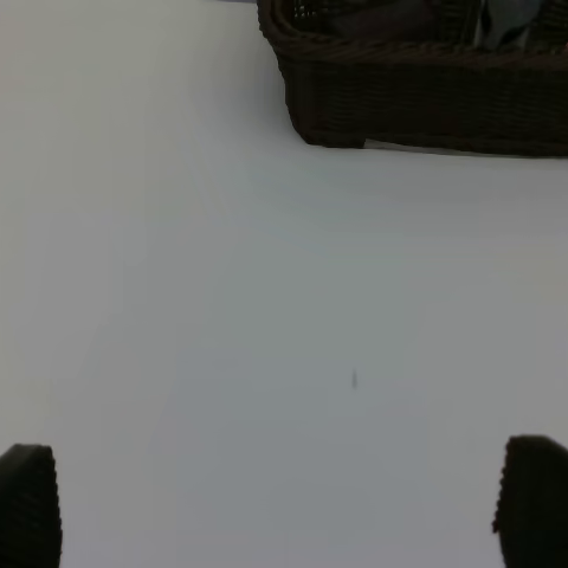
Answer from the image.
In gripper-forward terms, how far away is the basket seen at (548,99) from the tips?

It's 38.0 cm.

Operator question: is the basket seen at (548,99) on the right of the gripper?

Yes

